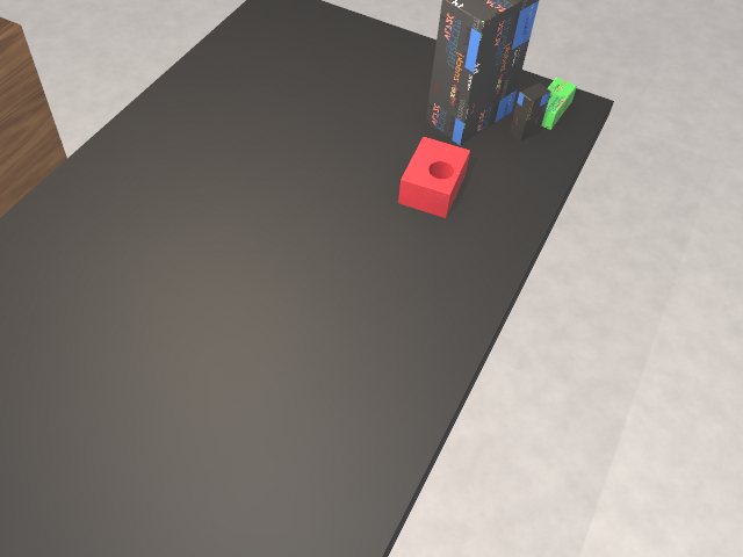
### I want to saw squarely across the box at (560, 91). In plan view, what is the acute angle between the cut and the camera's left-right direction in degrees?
29°

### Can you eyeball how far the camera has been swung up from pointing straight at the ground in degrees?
38°

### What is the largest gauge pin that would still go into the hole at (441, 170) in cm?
3.0 centimetres

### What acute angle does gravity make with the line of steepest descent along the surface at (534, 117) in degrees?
0°

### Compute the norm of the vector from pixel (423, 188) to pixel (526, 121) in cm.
19.0 centimetres

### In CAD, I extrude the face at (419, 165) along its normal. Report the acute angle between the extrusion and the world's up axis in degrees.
0°

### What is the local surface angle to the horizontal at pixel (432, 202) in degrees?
90°

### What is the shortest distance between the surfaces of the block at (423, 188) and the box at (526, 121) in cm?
10.0 centimetres

